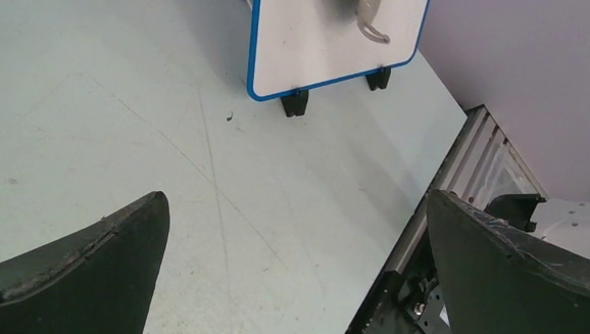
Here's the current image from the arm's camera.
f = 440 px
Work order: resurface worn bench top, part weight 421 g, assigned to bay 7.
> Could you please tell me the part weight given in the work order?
421 g
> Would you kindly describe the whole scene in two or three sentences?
The camera looks down at a pale, scratched surface, with two dark gripper fingers reaching in from the lower left and lower right. At the top is part of a white board with a blue edge and black feet, with a greyish-beige object against it. Metal rails and black hardware run along the right side, beside a plain lilac-grey area.
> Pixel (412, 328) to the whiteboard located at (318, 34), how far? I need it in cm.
Approximately 35.6 cm.
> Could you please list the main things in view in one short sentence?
A scuffed pale surface, a white board with a blue edge and black feet, a greyish-beige object at the board, two dark gripper fingers, and some metal and black hardware on the right.
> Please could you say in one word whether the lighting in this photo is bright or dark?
Bright
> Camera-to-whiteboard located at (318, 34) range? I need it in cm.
Approximately 47.3 cm.
